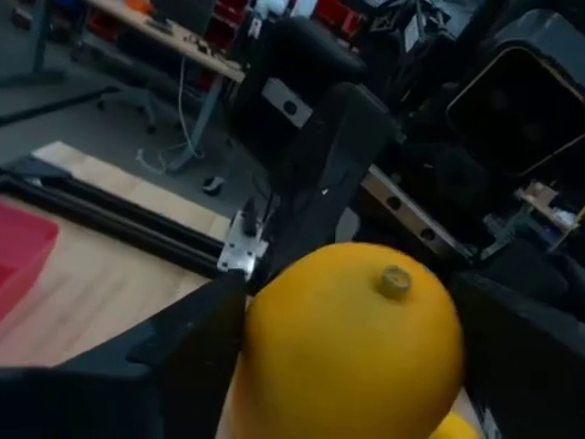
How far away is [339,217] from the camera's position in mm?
128

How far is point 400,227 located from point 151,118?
329.5cm

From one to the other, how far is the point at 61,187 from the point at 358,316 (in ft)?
1.911

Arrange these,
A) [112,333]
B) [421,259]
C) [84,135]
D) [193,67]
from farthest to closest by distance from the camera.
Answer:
[193,67]
[84,135]
[112,333]
[421,259]

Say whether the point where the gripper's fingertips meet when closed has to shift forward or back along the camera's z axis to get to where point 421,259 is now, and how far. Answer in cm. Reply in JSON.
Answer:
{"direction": "forward", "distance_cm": 6.5}

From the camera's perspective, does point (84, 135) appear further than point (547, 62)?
Yes

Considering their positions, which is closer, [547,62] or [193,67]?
[547,62]

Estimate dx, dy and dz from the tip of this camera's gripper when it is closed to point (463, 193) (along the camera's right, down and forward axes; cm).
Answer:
(5.3, -3.1, 4.9)

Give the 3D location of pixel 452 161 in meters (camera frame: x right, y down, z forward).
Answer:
(0.065, -0.023, 0.156)

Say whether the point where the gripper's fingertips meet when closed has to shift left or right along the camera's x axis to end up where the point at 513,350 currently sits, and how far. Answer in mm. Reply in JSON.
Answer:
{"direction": "right", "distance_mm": 28}

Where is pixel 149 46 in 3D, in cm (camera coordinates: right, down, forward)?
(-109.3, -132.5, 310.5)

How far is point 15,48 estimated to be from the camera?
3158 mm

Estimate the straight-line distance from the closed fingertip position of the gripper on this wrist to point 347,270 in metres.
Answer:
0.024

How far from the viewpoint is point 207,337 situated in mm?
79

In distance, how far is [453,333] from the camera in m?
0.087

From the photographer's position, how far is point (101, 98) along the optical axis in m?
3.150

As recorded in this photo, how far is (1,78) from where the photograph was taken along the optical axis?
2.660 meters

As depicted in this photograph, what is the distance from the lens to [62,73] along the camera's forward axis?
3.113 meters

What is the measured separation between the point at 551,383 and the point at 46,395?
0.075 m

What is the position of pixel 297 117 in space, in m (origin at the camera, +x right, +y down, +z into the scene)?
(0.003, -0.042, 0.165)

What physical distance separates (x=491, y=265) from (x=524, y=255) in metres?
0.013

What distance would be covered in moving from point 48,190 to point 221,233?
0.245 meters

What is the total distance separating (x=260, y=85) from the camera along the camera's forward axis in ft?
0.551

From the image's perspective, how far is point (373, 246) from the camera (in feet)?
0.309

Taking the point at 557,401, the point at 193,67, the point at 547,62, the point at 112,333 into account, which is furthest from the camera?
the point at 193,67

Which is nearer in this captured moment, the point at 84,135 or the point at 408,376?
the point at 408,376

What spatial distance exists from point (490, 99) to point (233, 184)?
2789 mm
